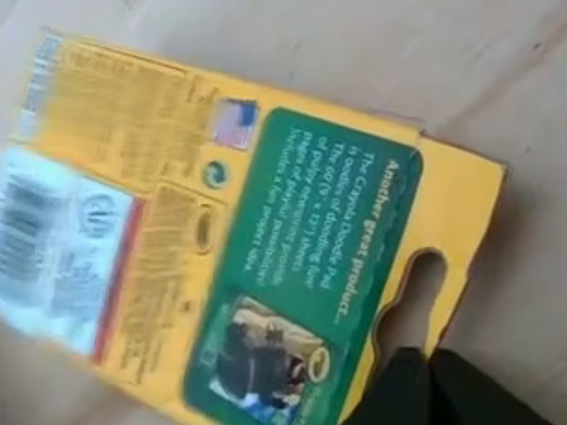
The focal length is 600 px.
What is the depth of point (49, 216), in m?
0.140
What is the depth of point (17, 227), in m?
0.144
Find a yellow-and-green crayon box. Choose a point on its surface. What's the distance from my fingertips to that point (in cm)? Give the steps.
Where the fingertips would meet: at (422, 368), depth ≈ 11.0 cm
Yellow-and-green crayon box: at (214, 258), depth ≈ 12.0 cm
Ahead = object depth - fingertip depth = 12.0 - 11.0 = 1.0 cm
Right of the fingertips ≈ -4.1 cm
Down from the fingertips ≈ -2.0 cm
Total distance = √(ahead² + right² + down²) = √(1.0² + (-4.1)² + (-2.0)²) = 4.7 cm
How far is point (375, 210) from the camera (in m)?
0.107
